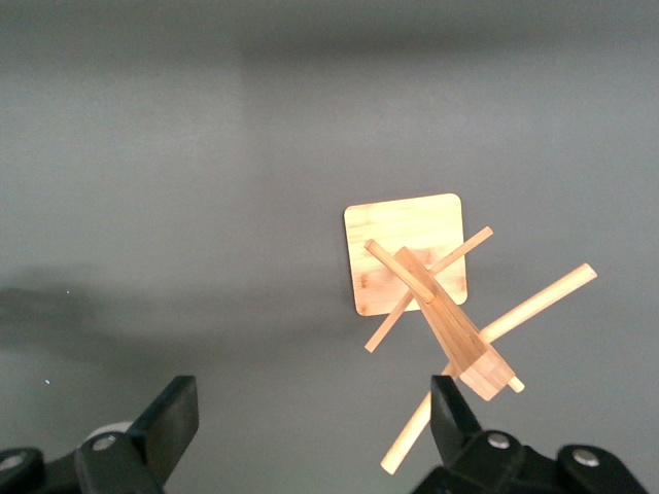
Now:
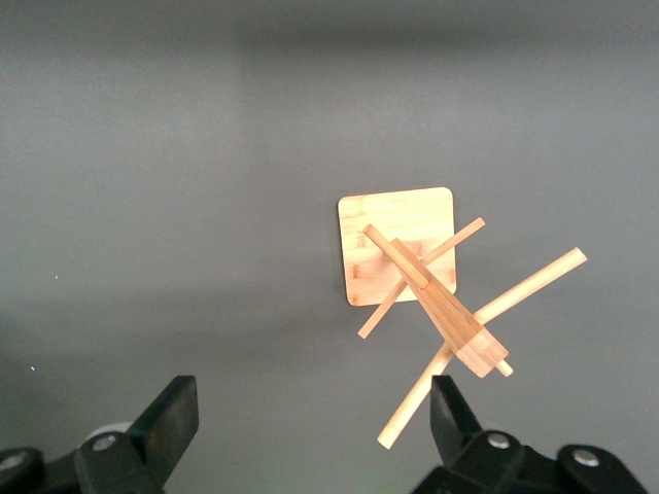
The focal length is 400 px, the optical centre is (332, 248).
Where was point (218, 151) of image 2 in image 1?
[223, 163]
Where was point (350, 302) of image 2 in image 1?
[359, 311]
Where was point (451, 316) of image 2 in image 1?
[456, 334]
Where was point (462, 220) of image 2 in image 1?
[472, 226]
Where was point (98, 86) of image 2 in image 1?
[103, 103]
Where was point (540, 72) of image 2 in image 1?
[549, 72]
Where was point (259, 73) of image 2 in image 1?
[262, 84]
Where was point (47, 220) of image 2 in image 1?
[58, 236]
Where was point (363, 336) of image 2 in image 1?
[371, 349]
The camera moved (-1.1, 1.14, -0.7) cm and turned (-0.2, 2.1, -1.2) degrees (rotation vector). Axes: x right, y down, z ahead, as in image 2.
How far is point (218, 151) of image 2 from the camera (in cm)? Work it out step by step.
Same point in image 1: (223, 163)
Lens distortion: small
Corrected for the turn = (223, 163) rotated by (0.2, -2.1, 1.2) degrees = (209, 158)
Shift in x = 209 - 218 = -9 px, too small to triangulate
Estimated depth ≈ 55.3 cm
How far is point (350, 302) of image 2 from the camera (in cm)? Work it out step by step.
Same point in image 1: (359, 311)
Lens distortion: small
Corrected for the turn = (359, 311) rotated by (0.2, -2.1, 1.2) degrees = (343, 310)
Shift in y = 310 - 302 = 8 px, too small to triangulate
Estimated depth ≈ 58.7 cm
